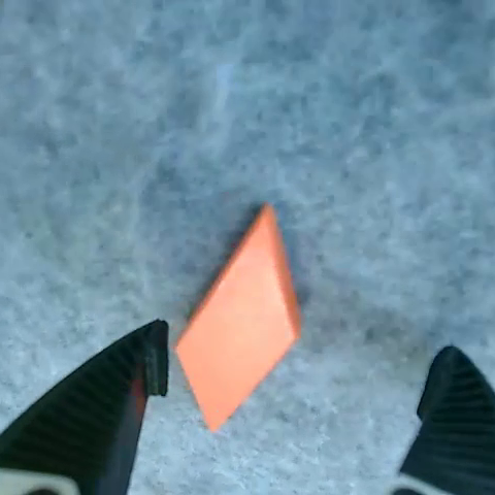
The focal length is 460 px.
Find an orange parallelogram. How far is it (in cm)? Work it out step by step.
Position in the image: (242, 320)
Opposite edges: (205, 295), (288, 349)
Size in pixels = √((288 − 205)² + (349 − 295)²) = 99 px
True size ≈ 2.5 cm
Distance = focal length × true size / size in pixels = 460 × 2.5 / 99 = 11.6 cm
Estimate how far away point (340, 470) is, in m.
0.15
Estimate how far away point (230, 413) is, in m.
0.14
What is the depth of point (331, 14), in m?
0.09
